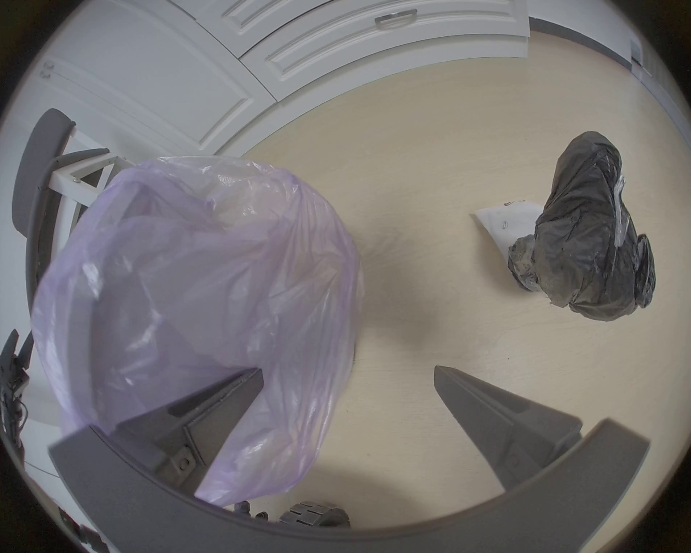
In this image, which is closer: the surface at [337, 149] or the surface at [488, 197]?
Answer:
the surface at [488, 197]
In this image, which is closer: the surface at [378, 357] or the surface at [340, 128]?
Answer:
the surface at [378, 357]
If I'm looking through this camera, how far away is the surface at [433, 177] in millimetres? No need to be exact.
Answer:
249 mm
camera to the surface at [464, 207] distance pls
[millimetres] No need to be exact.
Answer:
219 mm
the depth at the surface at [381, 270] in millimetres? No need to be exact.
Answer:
252 mm
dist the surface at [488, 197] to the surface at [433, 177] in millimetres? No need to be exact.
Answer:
85 mm
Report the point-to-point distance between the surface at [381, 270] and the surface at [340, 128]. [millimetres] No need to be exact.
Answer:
373 mm
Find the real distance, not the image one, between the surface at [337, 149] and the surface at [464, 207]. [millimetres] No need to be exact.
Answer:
287 mm
